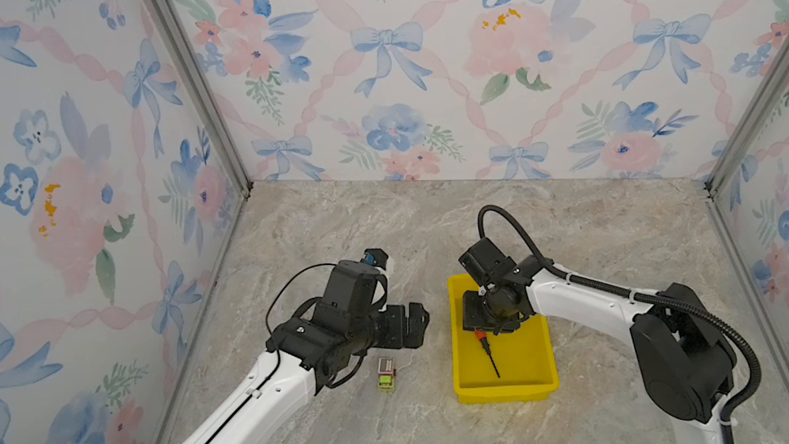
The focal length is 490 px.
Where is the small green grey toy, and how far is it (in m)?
(387, 369), 0.889 m
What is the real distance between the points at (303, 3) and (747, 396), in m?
0.93
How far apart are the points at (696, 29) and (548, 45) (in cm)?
27.9
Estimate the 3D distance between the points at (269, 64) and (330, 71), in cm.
12.4
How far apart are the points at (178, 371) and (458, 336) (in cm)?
56.7
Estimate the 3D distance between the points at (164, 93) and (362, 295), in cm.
62.7
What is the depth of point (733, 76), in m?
1.02
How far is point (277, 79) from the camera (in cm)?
104.1
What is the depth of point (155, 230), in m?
0.91
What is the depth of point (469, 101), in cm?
108.1
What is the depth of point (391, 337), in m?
0.73
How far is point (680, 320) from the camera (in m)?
0.58
